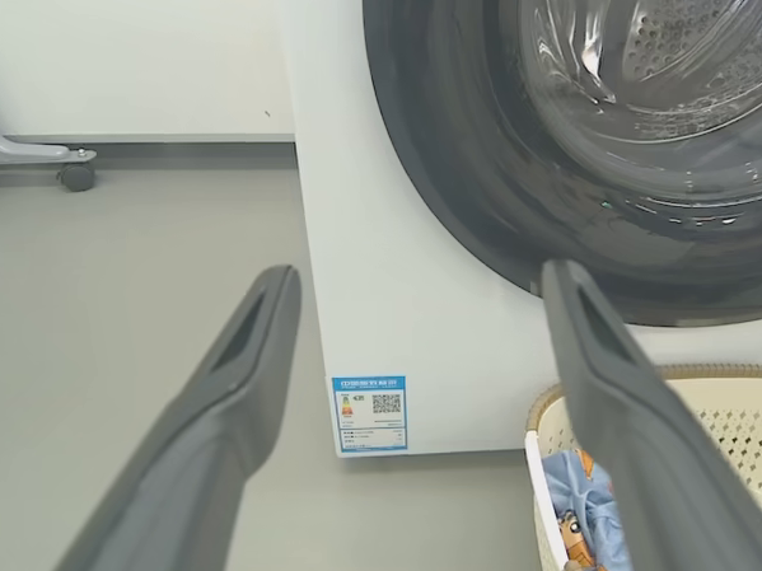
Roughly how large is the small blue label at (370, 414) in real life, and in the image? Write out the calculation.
Actual size ~ 6.4 cm
Edges: (334, 416), (404, 413)
Apparent size = sqrt((404 - 334)**2 + (416 - 413)**2) = 70 px
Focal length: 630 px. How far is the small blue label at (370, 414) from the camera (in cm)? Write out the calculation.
Distance from the camera = focal length * actual size / apparent size = 630 * 6.4 / 70 = 57.6 cm
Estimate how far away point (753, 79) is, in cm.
46.4
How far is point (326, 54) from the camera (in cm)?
39.4
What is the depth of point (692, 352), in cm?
54.3
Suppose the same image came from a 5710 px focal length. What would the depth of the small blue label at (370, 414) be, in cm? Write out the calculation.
Distance from the camera = focal length * actual size / apparent size = 5710 * 6.4 / 70 = 522.1 cm
